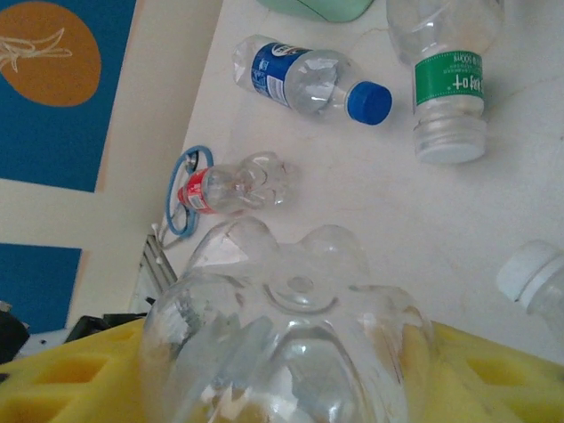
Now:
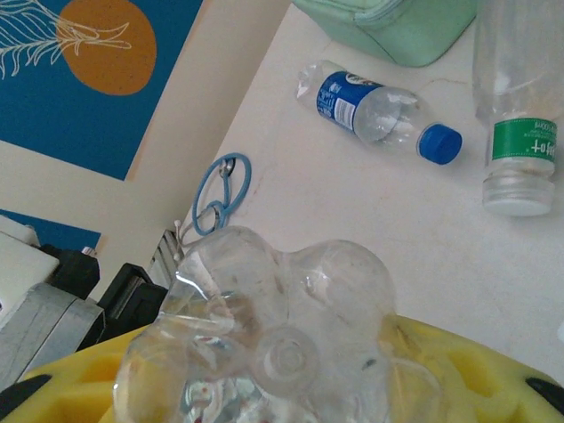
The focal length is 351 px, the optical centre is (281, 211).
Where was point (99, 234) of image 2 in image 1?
[79, 250]
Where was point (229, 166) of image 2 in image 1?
[193, 161]
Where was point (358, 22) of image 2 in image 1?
out of view
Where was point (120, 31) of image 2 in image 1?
[57, 39]
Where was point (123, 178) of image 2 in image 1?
[92, 190]
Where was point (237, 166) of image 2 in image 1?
[201, 158]
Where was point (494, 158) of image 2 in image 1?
[418, 103]
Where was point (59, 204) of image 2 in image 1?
[31, 226]
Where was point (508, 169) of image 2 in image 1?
[433, 113]
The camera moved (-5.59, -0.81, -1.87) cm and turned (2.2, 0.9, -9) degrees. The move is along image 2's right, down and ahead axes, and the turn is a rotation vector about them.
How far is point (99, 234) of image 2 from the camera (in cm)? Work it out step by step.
Match in image 1: (79, 250)
Lens distortion: small
Without the rotation = (79, 250) rotated by (-2.2, -0.9, 9) degrees = (66, 231)
Shift in x = 66 - 99 = -33 px
Pixels from centre = 66 - 281 = -215 px
Depth = (focal length * move right - pixels from centre * move ahead) / shift = (351 * (-5.59) - (-215) * (-1.87)) / (-33) = (-1962.09 - 402.05) / (-33) = -2364.14 / (-33) = 71.6 cm
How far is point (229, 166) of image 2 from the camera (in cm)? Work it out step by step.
Match in image 1: (193, 161)
Lens distortion: small
Without the rotation = (193, 161) rotated by (-2.2, -0.9, 9) degrees = (195, 161)
Shift in x = 195 - 229 = -34 px
Pixels from centre = 195 - 281 = -86 px
Depth = (focal length * move right - pixels from centre * move ahead) / shift = (351 * (-5.59) - (-86) * (-1.87)) / (-34) = (-1962.09 - 160.82) / (-34) = -2122.91 / (-34) = 62.4 cm
